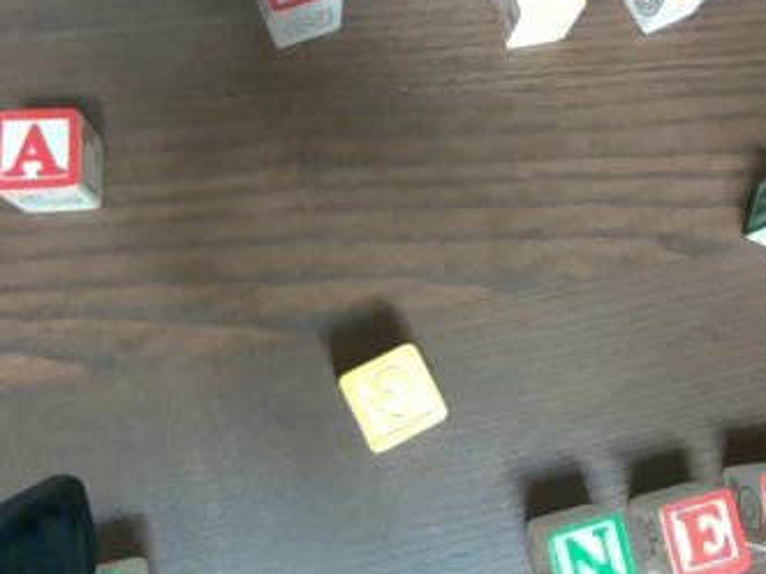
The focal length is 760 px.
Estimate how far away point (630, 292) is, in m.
0.326
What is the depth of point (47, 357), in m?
0.281
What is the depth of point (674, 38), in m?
0.355
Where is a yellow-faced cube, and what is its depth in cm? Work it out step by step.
Position in the image: (394, 401)
Endpoints: (374, 359), (412, 436)
Apparent span = √((412 − 374)² + (436 − 359)²) = 86 px
Physical span ≈ 3.0 cm
Depth = focal length × physical span ÷ apparent span = 760 × 3.0 ÷ 86 = 26.5 cm
